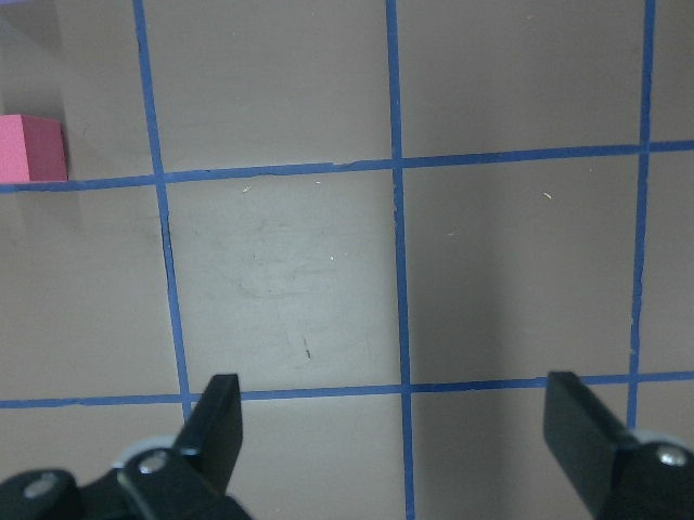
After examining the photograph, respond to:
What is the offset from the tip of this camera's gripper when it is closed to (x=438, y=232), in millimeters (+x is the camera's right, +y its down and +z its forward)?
(72, -65, 353)

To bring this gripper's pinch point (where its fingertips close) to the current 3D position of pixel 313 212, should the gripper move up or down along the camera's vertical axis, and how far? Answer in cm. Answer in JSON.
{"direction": "up", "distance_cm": 8.5}

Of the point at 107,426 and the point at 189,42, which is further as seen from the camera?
the point at 107,426

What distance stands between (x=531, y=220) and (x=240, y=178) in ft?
0.97

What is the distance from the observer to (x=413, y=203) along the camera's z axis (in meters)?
0.51

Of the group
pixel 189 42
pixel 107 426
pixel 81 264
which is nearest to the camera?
pixel 189 42

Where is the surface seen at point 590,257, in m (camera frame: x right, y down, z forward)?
(0.237, -0.001, 0.513)

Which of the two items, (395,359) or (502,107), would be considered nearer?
(502,107)

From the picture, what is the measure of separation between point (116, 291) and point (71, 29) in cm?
26.1

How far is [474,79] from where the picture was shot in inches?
19.04

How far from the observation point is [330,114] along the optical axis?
49.3cm

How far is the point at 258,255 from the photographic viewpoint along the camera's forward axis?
20.55 inches

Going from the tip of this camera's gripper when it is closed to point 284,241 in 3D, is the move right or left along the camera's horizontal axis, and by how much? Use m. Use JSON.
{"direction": "left", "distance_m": 0.084}

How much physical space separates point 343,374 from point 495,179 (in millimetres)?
256

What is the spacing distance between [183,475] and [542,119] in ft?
1.57

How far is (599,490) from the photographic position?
0.11 metres

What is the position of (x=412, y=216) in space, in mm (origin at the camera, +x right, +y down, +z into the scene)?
(57, -43, 510)

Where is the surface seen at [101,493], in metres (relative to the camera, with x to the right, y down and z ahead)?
(-0.050, 0.046, 0.098)

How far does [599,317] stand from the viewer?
52.5cm

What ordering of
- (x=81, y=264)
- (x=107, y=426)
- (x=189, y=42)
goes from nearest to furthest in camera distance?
(x=189, y=42), (x=81, y=264), (x=107, y=426)

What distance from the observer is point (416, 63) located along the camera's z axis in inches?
18.98

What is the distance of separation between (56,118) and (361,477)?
0.49m

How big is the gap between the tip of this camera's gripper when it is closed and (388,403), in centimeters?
40.8

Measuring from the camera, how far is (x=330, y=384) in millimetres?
546

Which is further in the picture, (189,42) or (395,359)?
(395,359)

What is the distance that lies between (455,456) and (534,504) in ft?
0.35

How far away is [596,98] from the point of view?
483 millimetres
